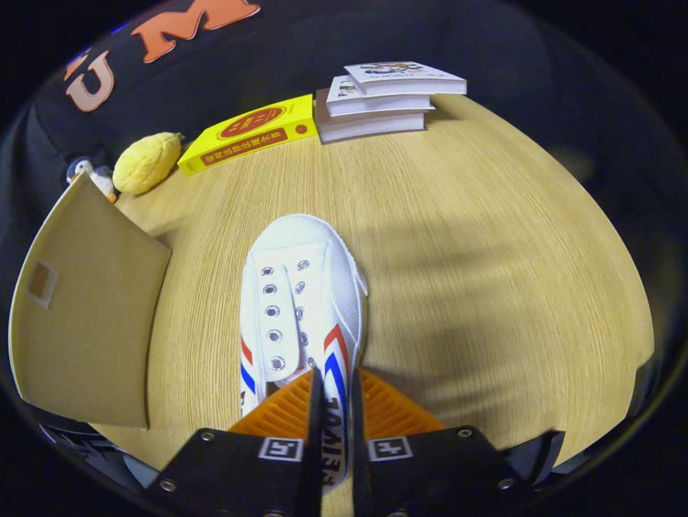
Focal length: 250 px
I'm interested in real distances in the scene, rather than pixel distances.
Query: Kindly provide the distance between point (442, 168) and point (452, 433). Tell me briefly.
Result: Just about 29.5 cm.
Query: Order the yellow plush toy and point (413, 238) by distance to the camera: which is closest? Tell me briefly.
Result: It looks like point (413, 238) is nearer.
Query: Nearer to camera: the yellow book, or point (419, 253)? Tell me briefly.
Result: Point (419, 253), it seems.
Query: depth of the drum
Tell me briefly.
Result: No drum in view, so I can't say.
Query: Camera-to-white canvas shoe range? Tell me briefly.
Result: That's 16.0 cm.
